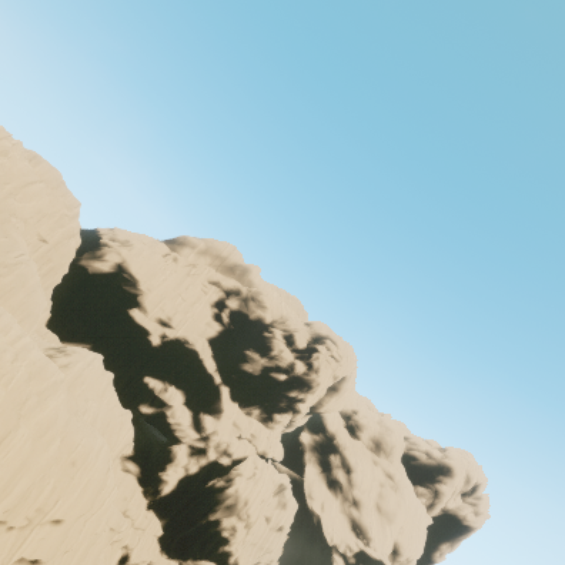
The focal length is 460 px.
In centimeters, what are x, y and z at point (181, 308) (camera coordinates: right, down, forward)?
(-1291, 393, 6063)

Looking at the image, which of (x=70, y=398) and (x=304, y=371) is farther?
(x=304, y=371)

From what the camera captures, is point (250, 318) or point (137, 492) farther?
point (250, 318)

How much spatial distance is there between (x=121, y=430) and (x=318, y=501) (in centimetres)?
3303

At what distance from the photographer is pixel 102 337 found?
55.5 meters

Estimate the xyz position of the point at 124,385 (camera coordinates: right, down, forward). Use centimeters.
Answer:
(-1830, 1253, 5385)

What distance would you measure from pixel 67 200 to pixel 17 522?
123 feet

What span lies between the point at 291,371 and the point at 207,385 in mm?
10980

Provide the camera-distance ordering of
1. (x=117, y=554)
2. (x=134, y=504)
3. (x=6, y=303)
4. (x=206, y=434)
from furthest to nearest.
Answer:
(x=206, y=434) → (x=134, y=504) → (x=117, y=554) → (x=6, y=303)

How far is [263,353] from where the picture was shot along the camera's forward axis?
5978cm

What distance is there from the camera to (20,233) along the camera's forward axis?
43.1 metres

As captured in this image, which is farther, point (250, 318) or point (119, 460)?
point (250, 318)

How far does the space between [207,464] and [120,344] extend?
58.1 feet

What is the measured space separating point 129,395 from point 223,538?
19.6 m

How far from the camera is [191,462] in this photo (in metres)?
49.1

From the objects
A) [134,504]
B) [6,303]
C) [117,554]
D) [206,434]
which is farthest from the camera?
[206,434]

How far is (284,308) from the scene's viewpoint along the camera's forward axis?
7088 centimetres

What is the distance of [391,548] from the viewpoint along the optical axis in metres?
67.0

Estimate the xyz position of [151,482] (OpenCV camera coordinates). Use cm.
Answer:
(-1362, 2139, 4700)

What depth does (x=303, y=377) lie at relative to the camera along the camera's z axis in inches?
2336

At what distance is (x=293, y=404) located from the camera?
59320mm

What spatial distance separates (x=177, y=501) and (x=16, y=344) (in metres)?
27.1

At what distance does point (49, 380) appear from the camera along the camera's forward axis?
29.9m
